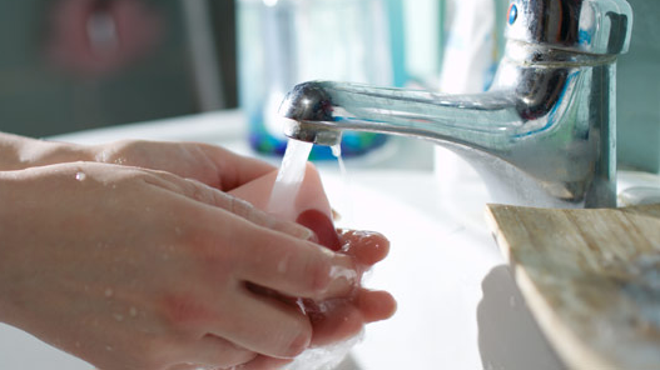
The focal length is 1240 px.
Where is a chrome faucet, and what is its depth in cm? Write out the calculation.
Pixel: (522, 98)
Opposite edges: (287, 120), (615, 75)
Apparent size = sqrt((615 - 287)^2 + (120 - 75)^2) = 331 px
Real size: about 14.3 cm
Distance from the camera = focal length * real size / apparent size = 1240 * 14.3 / 331 = 53.6 cm
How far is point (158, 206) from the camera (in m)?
0.469
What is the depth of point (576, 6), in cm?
51.1
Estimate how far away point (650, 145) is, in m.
0.578
